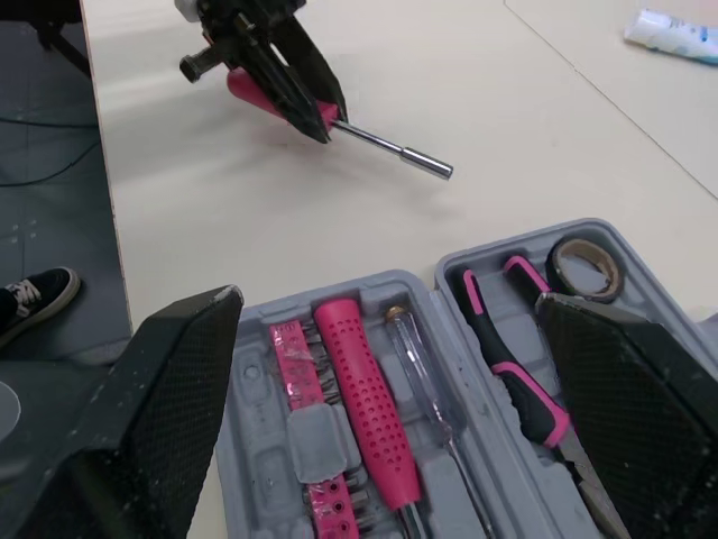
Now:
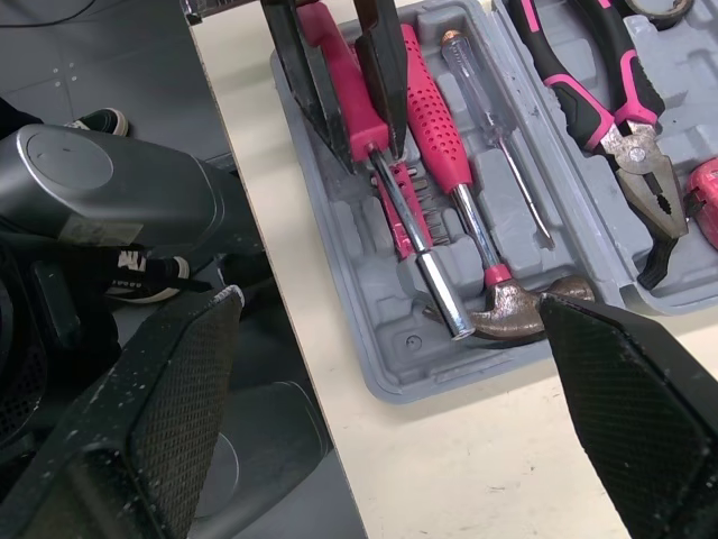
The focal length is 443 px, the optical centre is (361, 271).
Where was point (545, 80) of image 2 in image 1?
[493, 367]
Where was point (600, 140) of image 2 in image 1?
[557, 444]
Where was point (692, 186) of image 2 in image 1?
hidden
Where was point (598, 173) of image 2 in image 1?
[559, 490]
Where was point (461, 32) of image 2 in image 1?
[405, 308]
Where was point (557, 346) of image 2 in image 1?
on the gripper
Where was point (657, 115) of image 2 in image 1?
hidden
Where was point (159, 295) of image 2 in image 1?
hidden
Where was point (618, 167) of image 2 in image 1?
[580, 479]
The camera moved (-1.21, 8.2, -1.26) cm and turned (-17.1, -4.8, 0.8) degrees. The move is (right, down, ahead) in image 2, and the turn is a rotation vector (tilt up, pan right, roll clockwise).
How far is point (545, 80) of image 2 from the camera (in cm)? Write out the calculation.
Match in image 1: (493, 367)
Lens distortion: small
With the camera's turn undone = (493, 367) rotated by (17.1, 4.8, -0.8) degrees = (532, 232)
Parallax in y = 232 - 80 = 152 px
Pixels from centre = 232 - 271 = -39 px
Depth = (focal length * move down - pixels from centre * move ahead) / parallax = (443 * 8.2 - (-39) * (-1.26)) / 152 = (3632.6 - 49.14) / 152 = 3583.46 / 152 = 23.6 cm
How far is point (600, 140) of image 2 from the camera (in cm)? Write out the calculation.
Match in image 1: (557, 444)
Lens distortion: small
With the camera's turn undone = (557, 444) rotated by (17.1, 4.8, -0.8) degrees = (590, 305)
Parallax in y = 305 - 140 = 165 px
Pixels from centre = 305 - 271 = 34 px
Depth = (focal length * move down - pixels from centre * move ahead) / parallax = (443 * 8.2 - 34 * (-1.26)) / 165 = (3632.6 - (-42.84)) / 165 = 3675.44 / 165 = 22.3 cm
